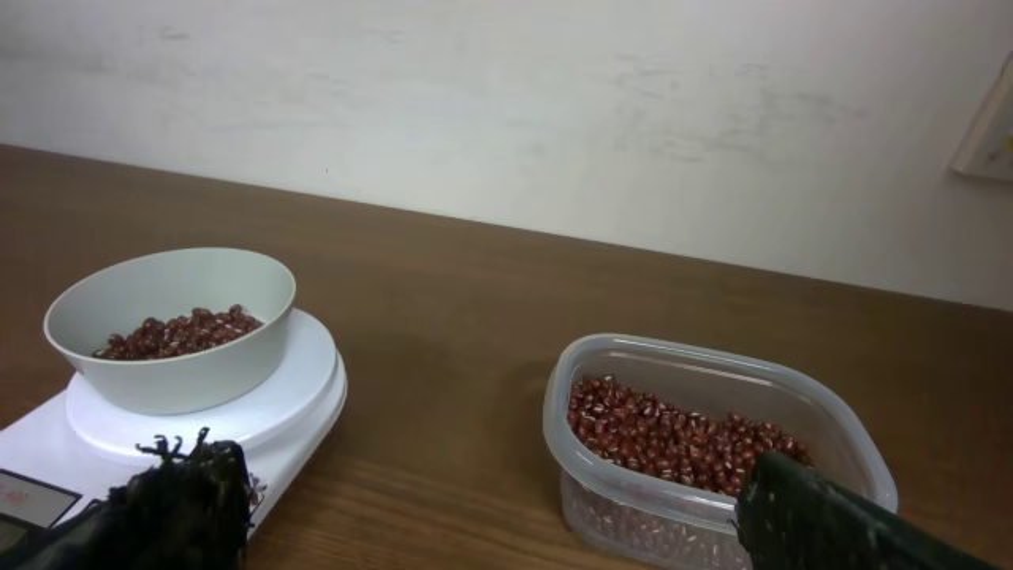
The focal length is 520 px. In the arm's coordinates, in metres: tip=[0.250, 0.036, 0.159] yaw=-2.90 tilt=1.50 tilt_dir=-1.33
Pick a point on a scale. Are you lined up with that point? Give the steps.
Scale: pixel (72, 456)
Where the gripper would land if lowered straight down: below the picture
Gap right in the picture ≈ -0.210 m
Gap up in the picture ≈ 0.119 m
Picture right, in the arm's axes = (cos(yaw), sin(yaw)) = (cos(-2.90), sin(-2.90)) = (-0.971, -0.239)
Picture up, in the arm's axes = (-sin(yaw), cos(yaw)) = (0.239, -0.971)
Move = gap right × picture right + gap up × picture up = -0.210 × (-0.971, -0.239) + 0.119 × (0.239, -0.971) = (0.232, -0.065) m
Goal = tip + move = (0.250, 0.036) + (0.232, -0.065) = (0.482, -0.029) m
Length of the move = √(0.232² + (-0.065)²) = 0.241 m
Lined up (within 0.02 m)? 0.241 ≥ 0.02, so no
